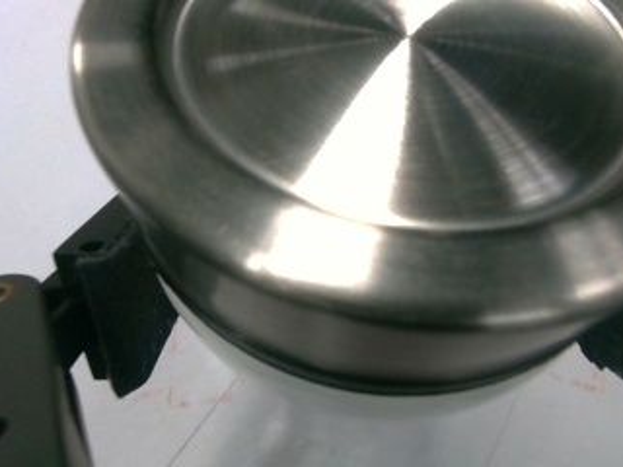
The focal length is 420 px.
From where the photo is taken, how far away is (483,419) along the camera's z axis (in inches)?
6.04

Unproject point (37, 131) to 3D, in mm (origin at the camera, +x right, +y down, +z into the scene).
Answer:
(-144, -54, 228)

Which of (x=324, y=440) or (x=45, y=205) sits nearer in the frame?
(x=324, y=440)

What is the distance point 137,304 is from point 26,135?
19.8 cm

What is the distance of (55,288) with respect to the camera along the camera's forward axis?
7.6 cm

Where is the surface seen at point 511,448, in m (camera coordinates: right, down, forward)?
(0.072, 0.078, 0.148)

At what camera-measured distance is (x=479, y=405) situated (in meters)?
0.154

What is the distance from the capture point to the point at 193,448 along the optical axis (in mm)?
152

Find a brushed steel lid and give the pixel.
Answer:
[407,146]

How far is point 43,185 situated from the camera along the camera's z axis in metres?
0.211

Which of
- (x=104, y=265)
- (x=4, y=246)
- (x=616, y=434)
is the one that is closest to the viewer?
(x=104, y=265)

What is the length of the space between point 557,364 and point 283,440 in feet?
0.363

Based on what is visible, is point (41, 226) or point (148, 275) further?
point (41, 226)

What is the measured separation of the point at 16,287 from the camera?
72 millimetres

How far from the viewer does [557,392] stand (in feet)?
0.516

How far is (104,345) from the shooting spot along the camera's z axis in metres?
0.078

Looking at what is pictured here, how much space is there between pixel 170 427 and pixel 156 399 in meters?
0.012
